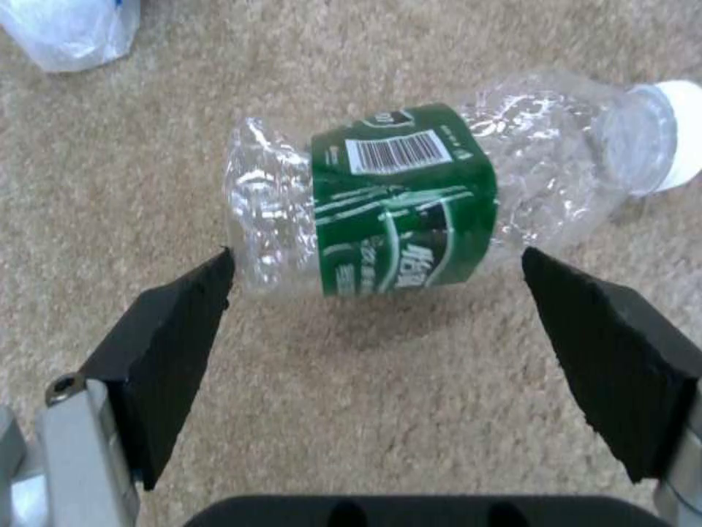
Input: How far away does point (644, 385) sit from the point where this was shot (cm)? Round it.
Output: about 8 centimetres
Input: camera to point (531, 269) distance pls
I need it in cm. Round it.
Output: about 12 centimetres
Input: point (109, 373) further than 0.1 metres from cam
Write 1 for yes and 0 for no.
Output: 0
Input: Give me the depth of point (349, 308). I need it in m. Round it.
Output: about 0.18 metres
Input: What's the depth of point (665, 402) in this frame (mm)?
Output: about 72 millimetres
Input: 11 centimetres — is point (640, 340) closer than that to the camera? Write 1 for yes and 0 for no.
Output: 1
